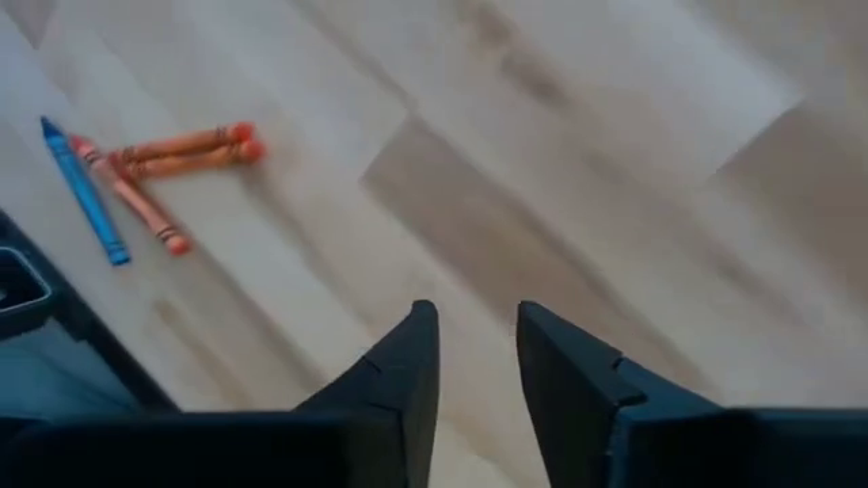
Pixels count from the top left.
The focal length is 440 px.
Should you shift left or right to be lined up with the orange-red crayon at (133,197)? left
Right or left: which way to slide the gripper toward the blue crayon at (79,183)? left
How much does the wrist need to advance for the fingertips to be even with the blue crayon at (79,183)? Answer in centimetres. 14.2cm
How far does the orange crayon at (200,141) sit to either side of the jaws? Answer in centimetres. 12.9cm left
